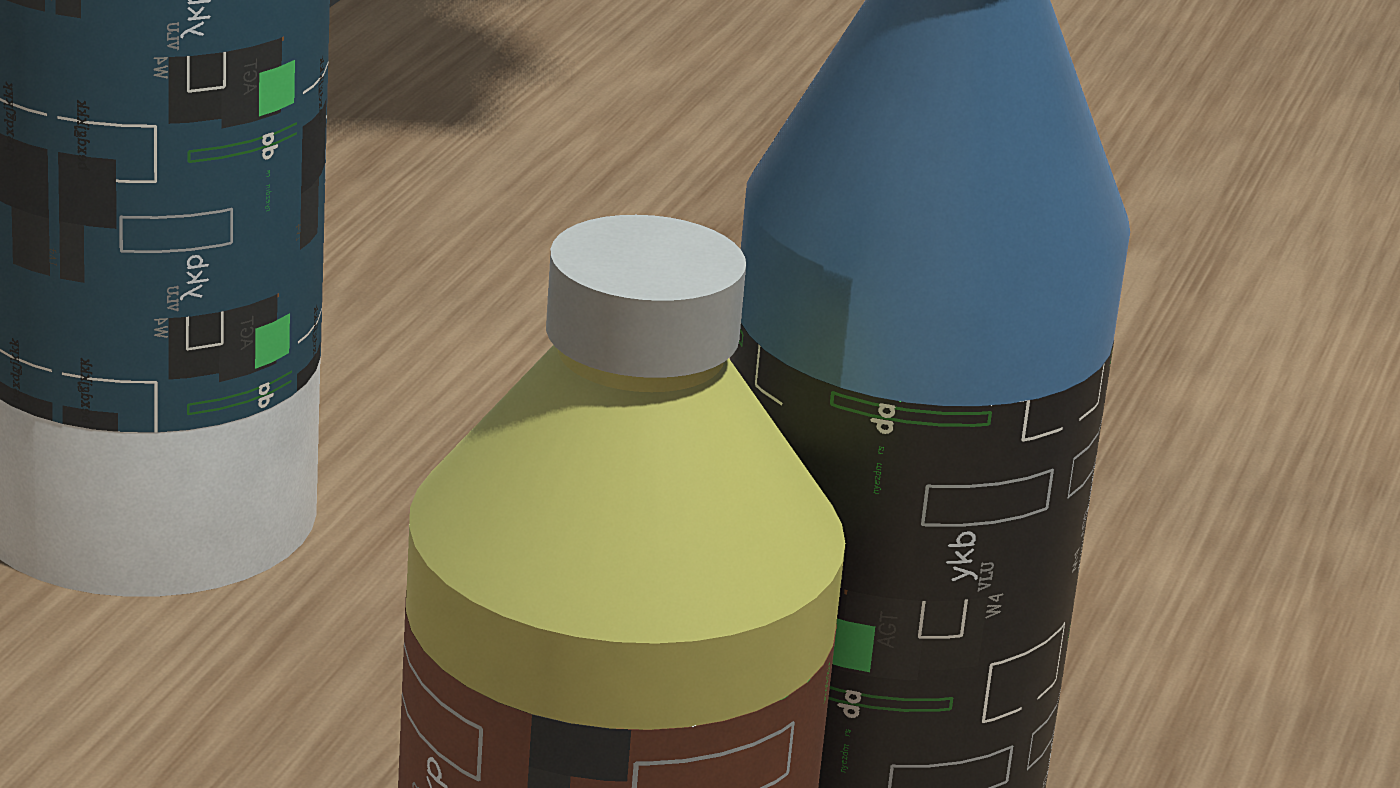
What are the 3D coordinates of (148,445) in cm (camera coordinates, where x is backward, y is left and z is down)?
(-67.8, 11.5, 1.1)

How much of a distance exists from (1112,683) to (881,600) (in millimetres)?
156

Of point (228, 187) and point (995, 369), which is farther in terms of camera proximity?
point (228, 187)

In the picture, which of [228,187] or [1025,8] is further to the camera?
[228,187]

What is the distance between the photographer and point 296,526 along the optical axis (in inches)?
28.11

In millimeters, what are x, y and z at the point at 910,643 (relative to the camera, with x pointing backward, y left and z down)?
(-555, -36, 42)

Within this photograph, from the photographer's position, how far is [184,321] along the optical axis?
2.187 feet

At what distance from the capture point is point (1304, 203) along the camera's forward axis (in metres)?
0.925

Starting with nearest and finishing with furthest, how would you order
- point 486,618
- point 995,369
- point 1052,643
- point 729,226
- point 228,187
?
point 486,618, point 995,369, point 1052,643, point 228,187, point 729,226

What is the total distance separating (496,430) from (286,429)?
198 mm

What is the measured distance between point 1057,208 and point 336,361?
0.305m

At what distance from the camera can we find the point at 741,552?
0.498 meters

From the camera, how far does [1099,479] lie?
0.773 meters

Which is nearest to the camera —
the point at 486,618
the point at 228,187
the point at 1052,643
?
the point at 486,618

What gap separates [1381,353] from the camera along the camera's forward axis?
2.770 feet

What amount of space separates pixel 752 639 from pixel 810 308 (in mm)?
64

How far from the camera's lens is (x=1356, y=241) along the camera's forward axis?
0.905 meters

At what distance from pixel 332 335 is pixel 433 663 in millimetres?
306

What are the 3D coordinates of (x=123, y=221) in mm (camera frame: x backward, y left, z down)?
(-653, 115, -35)

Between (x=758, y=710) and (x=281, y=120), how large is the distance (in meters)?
0.209

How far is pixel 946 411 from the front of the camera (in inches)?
21.04

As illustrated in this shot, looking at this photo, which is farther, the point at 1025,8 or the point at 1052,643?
the point at 1052,643

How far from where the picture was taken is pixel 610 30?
1.001 m
